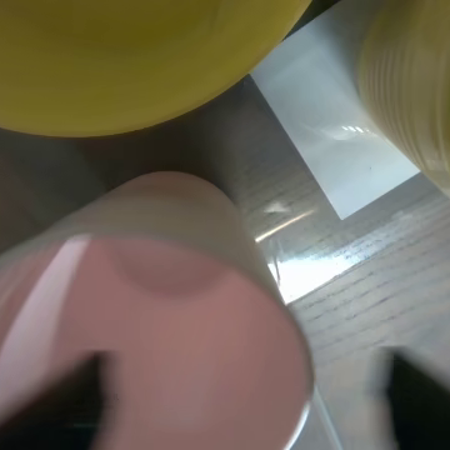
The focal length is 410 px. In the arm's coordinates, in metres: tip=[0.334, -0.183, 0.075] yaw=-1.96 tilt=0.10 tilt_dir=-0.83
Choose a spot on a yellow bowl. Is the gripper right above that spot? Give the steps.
Yellow bowl: at (56, 68)
Spot straight below the gripper: (225, 234)
Error right in the image ≈ -0.048 m
Error up in the image ≈ 0.066 m
Image right, in the arm's axes = (cos(yaw), sin(yaw)) = (cos(-1.96), sin(-1.96)) = (-0.379, -0.925)
Image up, in the arm's axes = (-sin(yaw), cos(yaw)) = (0.925, -0.379)
Move = error right · image right + error up · image up = -0.048 · (-0.379, -0.925) + 0.066 · (0.925, -0.379) = (0.079, 0.019) m
Target = tip + move = (0.334, -0.183) + (0.079, 0.019) = (0.413, -0.164) m
Distance to move = √(0.079² + 0.019²) = 0.081 m
Lined up (within 0.02 m)? 0.081 ≥ 0.02, so no
